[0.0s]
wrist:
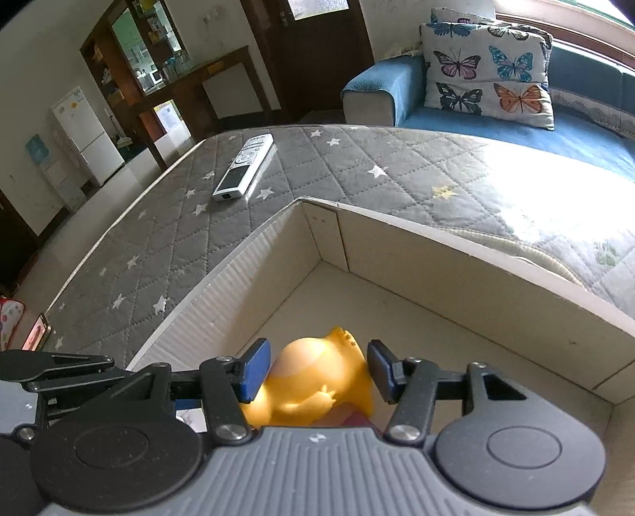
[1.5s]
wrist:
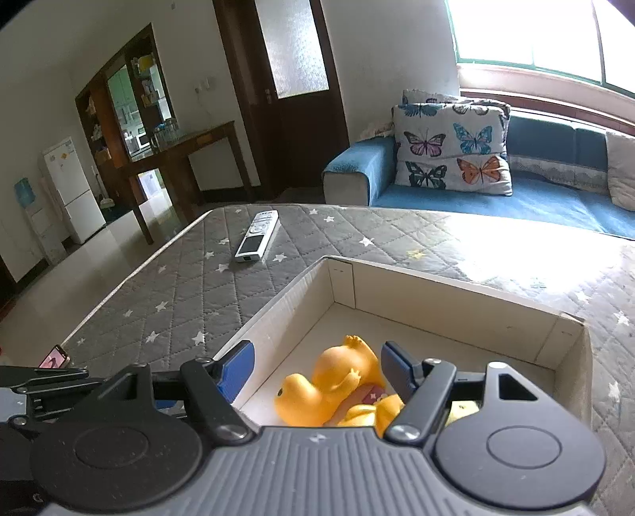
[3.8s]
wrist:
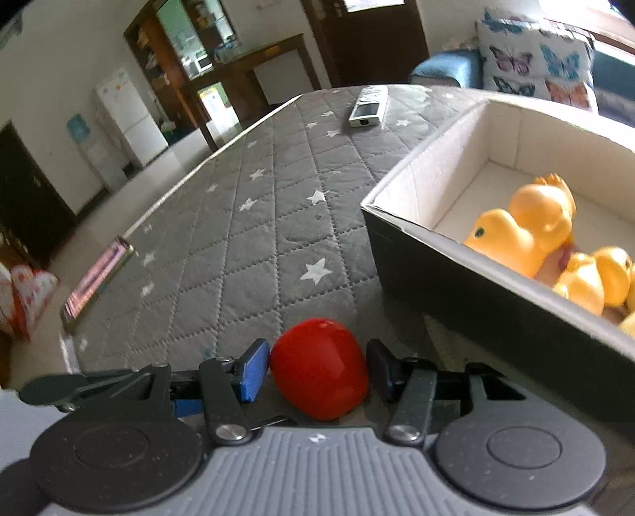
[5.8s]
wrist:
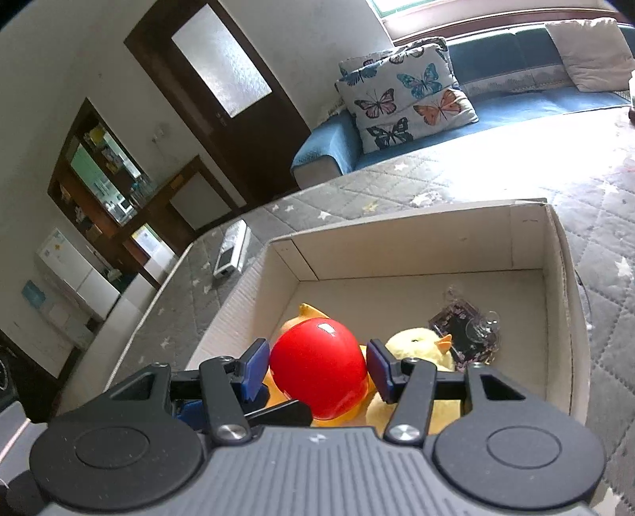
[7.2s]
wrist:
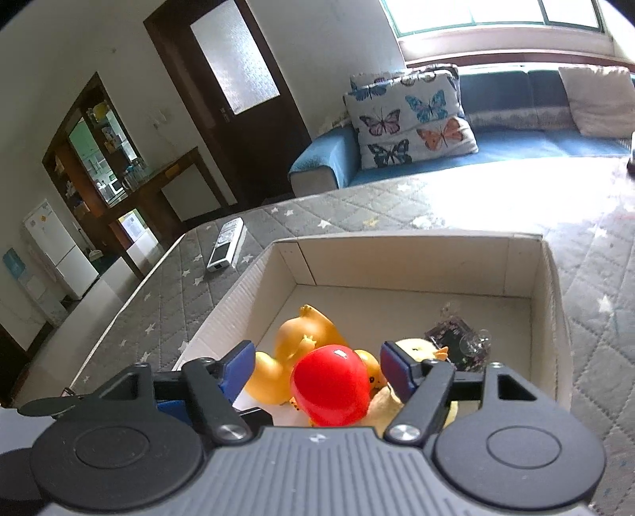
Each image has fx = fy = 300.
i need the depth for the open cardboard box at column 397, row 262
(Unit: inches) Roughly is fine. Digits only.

11

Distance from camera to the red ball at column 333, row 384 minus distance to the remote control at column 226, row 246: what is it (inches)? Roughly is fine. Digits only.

-14

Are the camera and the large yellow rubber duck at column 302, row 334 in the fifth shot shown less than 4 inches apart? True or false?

false

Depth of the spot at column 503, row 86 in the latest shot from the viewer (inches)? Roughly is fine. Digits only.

46

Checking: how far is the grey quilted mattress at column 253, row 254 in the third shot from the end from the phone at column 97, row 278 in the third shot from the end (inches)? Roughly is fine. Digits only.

11

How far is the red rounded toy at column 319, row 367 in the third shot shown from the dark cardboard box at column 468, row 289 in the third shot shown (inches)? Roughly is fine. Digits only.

3

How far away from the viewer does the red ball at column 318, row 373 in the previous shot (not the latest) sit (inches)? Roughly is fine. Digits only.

5

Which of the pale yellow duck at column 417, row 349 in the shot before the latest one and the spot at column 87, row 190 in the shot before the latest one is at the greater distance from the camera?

spot at column 87, row 190 in the shot before the latest one

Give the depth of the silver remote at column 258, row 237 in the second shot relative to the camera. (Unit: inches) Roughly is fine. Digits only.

20

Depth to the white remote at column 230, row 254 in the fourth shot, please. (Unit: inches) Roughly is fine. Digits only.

20

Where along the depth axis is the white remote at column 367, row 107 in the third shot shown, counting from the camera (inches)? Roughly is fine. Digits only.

15

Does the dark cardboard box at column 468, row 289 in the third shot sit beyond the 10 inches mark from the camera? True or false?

false

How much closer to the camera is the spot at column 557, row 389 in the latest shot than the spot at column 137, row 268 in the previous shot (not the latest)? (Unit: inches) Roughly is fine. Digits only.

89

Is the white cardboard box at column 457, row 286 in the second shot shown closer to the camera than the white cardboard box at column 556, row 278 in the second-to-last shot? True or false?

false

